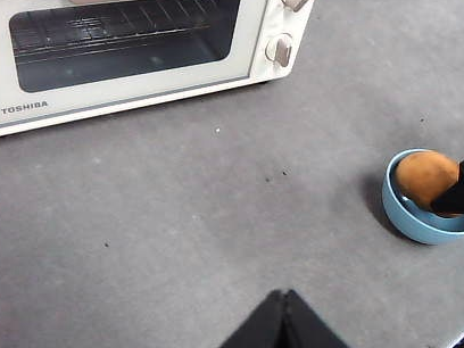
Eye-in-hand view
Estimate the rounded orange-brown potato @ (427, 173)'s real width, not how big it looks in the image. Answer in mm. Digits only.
56
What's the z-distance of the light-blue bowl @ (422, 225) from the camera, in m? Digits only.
0.550
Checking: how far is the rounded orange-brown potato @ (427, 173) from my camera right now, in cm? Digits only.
55.4
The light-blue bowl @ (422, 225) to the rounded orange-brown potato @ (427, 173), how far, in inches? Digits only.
2.2
